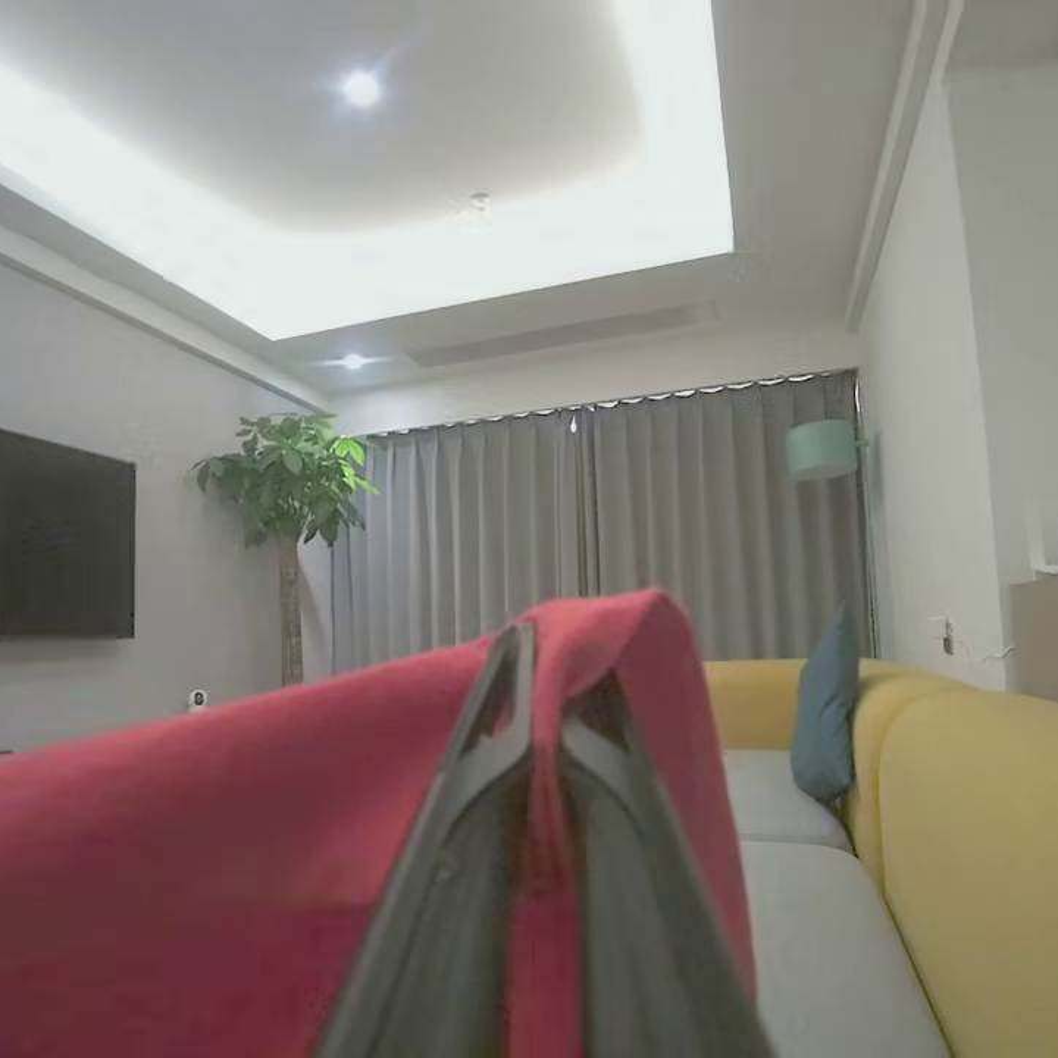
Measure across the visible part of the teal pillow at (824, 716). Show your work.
Physical span ≈ 47.3 cm
Edge pixels: (820, 801), (829, 622)
Span in pixels = √((829 - 820)² + (801 - 622)²) = 179 px
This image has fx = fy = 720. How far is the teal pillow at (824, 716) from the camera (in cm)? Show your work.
Depth = focal length × physical span / span in pixels = 720 × 47.3 / 179 = 190.3 cm
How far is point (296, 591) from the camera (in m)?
3.808
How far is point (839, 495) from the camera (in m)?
3.632
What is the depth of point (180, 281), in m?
3.109
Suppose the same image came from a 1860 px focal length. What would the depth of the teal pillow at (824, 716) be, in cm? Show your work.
Depth = focal length × physical span / span in pixels = 1860 × 47.3 / 179 = 491.5 cm
